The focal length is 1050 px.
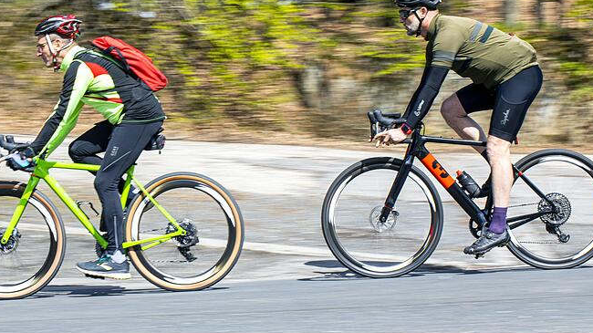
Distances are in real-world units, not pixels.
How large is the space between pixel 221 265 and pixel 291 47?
857 centimetres

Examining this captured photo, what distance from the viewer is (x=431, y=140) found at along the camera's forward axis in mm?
7097

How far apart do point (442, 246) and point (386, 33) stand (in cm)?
672

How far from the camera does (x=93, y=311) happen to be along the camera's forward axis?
6.18 metres

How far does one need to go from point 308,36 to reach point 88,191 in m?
5.61

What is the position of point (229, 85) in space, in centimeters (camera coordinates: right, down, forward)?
(-96, -116, 1508)

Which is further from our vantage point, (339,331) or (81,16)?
(81,16)

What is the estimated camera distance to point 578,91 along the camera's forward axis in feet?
47.1

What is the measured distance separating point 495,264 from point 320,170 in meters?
4.04

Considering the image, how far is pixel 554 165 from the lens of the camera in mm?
7337

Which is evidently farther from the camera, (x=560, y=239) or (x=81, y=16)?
(x=81, y=16)

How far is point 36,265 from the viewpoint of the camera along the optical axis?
6533 mm

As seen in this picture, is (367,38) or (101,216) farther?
(367,38)

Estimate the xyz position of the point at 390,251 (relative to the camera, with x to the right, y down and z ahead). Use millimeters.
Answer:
(628, 570, 7093)

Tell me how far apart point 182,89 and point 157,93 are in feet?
1.36

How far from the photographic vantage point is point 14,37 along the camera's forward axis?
53.9ft

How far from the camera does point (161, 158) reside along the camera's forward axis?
1200 centimetres

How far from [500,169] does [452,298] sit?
3.58ft

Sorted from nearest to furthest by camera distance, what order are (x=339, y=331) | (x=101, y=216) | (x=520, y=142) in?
(x=339, y=331) → (x=101, y=216) → (x=520, y=142)

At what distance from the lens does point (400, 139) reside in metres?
6.79

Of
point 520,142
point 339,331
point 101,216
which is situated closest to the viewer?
point 339,331

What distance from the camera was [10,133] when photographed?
543 inches

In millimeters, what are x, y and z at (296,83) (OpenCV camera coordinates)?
(-7, -1199, 15216)
